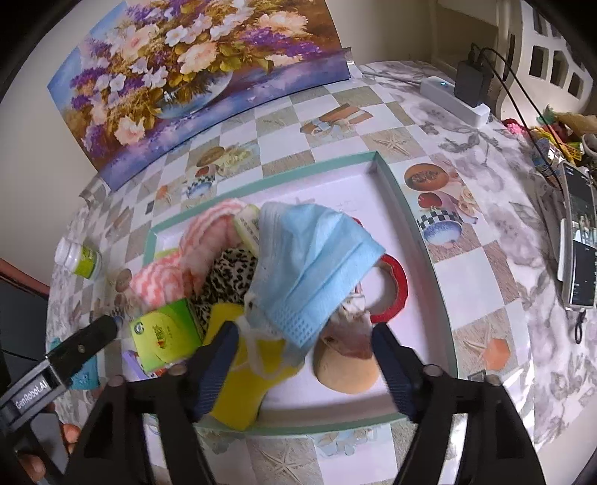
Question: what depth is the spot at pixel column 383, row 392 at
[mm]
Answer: Approximately 156 mm.

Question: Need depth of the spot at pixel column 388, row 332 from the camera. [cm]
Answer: It's about 9.4 cm away.

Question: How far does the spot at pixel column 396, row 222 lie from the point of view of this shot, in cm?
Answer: Around 20.0 cm.

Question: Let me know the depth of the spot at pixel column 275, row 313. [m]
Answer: Close to 0.114 m.

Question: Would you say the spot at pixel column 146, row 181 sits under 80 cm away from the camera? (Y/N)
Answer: Y

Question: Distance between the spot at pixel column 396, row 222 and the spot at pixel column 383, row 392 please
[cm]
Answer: Just about 15.1 cm.

